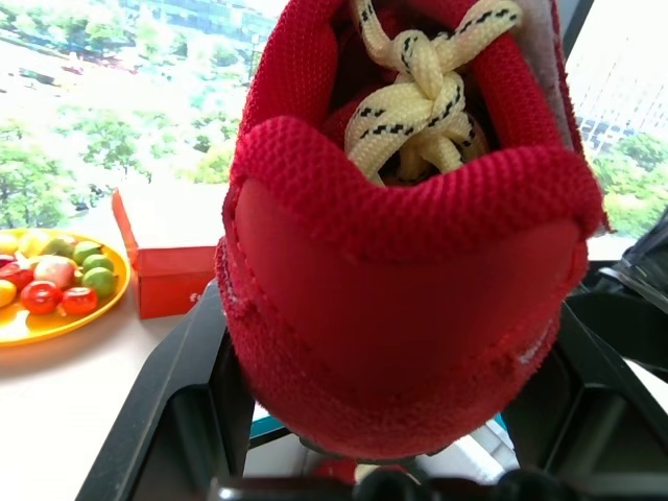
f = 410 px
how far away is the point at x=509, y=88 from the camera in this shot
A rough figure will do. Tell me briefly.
Close to 6 centimeters.
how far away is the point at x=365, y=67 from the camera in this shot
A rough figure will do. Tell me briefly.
Close to 7 centimeters.
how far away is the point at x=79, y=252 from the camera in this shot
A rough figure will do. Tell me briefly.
Close to 44 centimeters.
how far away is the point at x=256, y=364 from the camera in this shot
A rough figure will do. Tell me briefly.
Close to 6 centimeters.
